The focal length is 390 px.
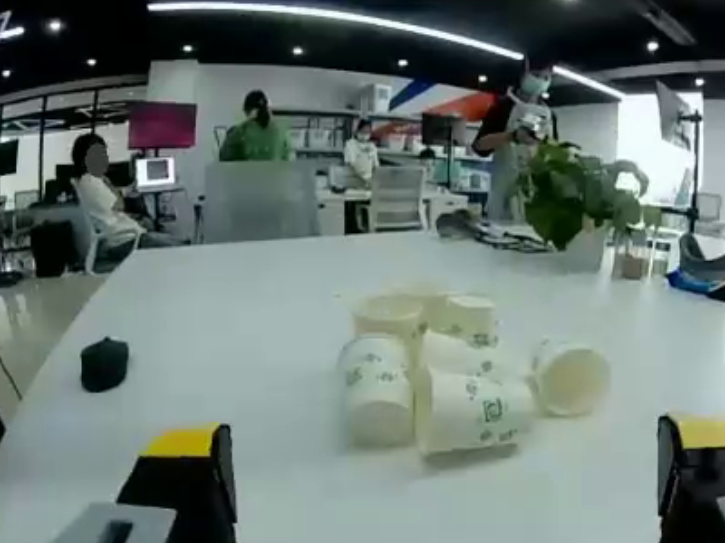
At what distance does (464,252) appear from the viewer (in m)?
1.027

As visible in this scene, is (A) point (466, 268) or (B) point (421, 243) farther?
(B) point (421, 243)

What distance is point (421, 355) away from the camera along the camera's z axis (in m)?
0.335

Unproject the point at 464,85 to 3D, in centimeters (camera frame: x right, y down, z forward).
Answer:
(161.2, -311.4, 571.8)

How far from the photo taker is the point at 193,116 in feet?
8.963

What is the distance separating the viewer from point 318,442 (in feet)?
0.999

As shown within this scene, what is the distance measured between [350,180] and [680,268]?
3728mm

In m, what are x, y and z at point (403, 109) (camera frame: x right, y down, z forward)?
(0.571, -2.546, 5.649)

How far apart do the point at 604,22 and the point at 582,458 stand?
4.921 meters

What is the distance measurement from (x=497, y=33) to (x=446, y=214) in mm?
4279

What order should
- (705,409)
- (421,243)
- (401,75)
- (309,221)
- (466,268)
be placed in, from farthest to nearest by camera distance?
(401,75)
(309,221)
(421,243)
(466,268)
(705,409)

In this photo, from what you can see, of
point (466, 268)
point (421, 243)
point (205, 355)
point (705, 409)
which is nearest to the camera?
point (705, 409)

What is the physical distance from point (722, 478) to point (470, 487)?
224mm

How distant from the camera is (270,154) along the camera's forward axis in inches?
93.85

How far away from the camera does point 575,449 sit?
261 millimetres

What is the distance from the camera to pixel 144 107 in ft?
7.969

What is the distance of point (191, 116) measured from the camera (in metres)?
2.720

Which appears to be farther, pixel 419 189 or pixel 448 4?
pixel 448 4

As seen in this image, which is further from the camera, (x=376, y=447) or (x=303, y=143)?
(x=303, y=143)

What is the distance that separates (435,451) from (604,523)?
0.138m

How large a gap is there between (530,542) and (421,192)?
3.111 m

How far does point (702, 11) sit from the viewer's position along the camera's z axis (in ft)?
6.720

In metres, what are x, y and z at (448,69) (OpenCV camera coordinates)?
(1.285, -3.292, 5.520)
